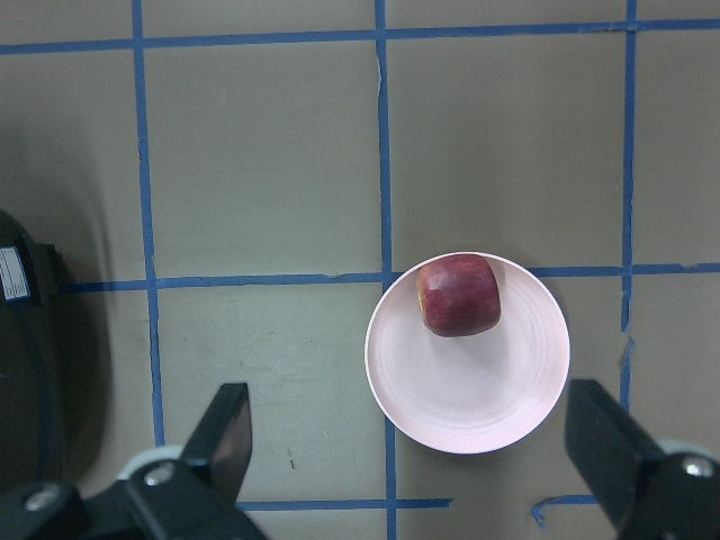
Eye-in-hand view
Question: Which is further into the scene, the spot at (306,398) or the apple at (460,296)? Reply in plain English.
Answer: In this photo, of the spot at (306,398) and the apple at (460,296), the more distant one is the spot at (306,398).

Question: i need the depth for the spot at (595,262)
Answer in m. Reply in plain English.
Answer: The estimated depth of the spot at (595,262) from the camera is 0.527m.

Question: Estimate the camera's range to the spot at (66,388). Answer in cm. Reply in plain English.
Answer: The spot at (66,388) is at a depth of 54.3cm.

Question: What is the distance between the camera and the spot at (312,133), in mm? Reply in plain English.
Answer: The spot at (312,133) lies at roughly 521mm from the camera.

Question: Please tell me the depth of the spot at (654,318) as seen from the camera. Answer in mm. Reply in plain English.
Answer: From the lens, the spot at (654,318) is about 531mm away.

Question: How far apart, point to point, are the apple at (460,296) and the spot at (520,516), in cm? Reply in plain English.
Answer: The 3D distance between the apple at (460,296) and the spot at (520,516) comes to 26.6cm.

